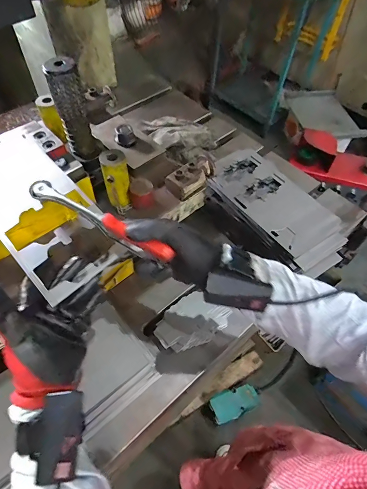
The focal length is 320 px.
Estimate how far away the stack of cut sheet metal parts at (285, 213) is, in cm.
66.8
